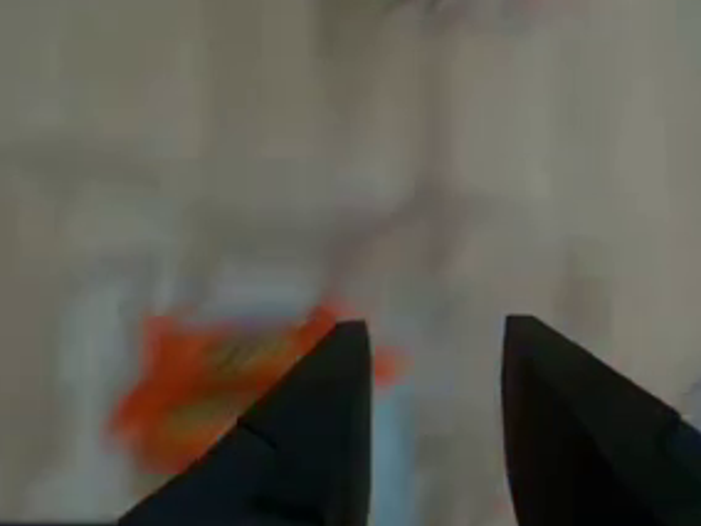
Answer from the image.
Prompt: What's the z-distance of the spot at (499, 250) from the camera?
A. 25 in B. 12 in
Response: B

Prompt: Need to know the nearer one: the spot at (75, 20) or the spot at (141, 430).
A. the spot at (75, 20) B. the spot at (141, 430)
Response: B

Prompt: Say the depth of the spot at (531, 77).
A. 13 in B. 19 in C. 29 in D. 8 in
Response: A

